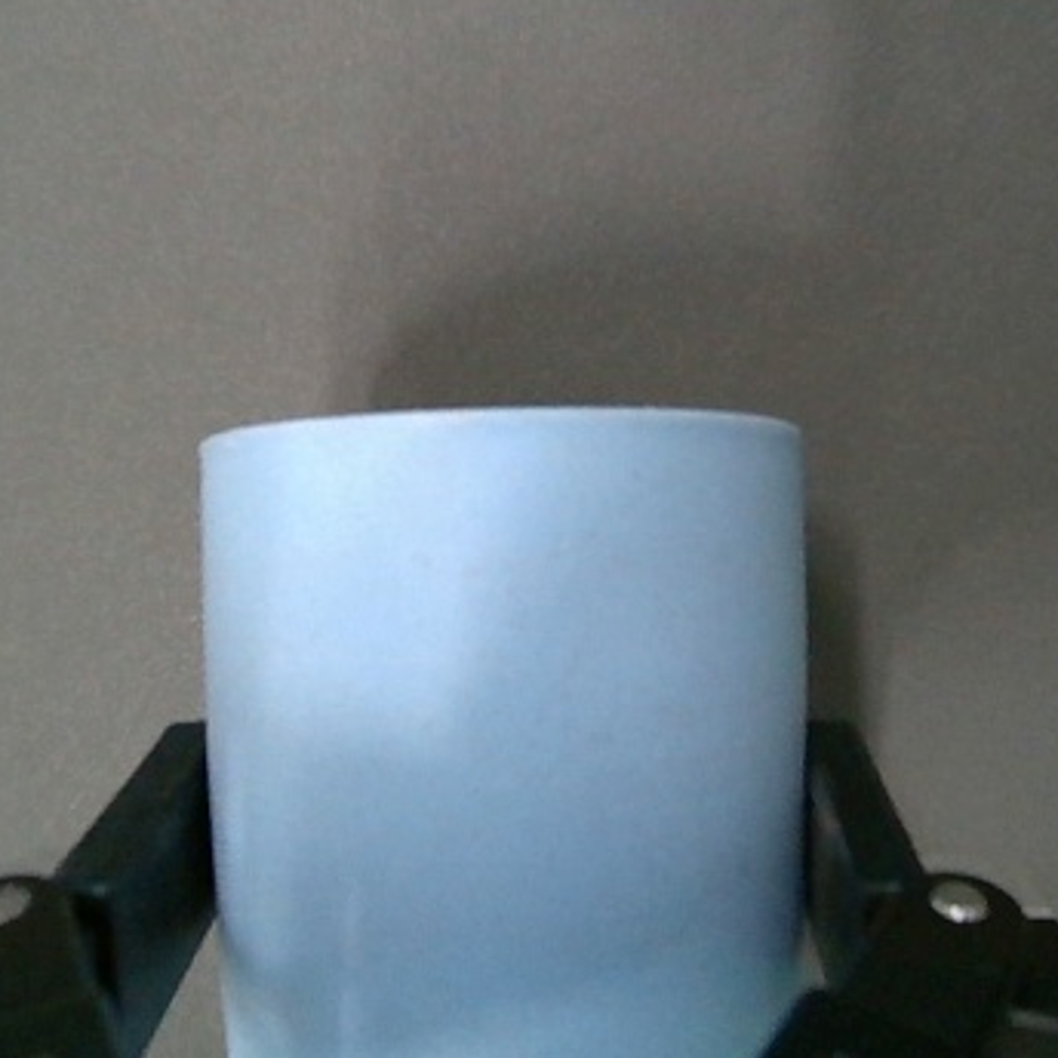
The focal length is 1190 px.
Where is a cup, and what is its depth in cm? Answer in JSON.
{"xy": [509, 635], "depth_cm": 11.3}
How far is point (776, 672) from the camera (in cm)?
12.7
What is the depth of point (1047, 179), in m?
0.18
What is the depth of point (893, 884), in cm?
11.6
